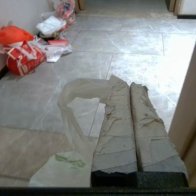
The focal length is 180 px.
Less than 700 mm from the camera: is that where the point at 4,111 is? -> nope
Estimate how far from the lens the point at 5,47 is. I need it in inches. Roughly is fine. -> I'd estimate 48 in.
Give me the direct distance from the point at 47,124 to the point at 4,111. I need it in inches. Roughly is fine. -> About 12 in apart.
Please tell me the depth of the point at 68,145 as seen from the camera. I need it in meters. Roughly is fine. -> Approximately 0.88 m.
